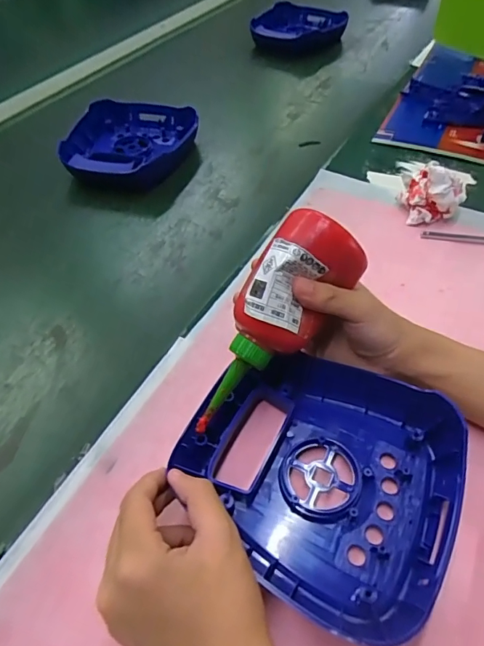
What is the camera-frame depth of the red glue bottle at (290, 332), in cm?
31.2
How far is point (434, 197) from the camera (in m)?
0.481
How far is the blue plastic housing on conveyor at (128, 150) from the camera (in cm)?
61.5
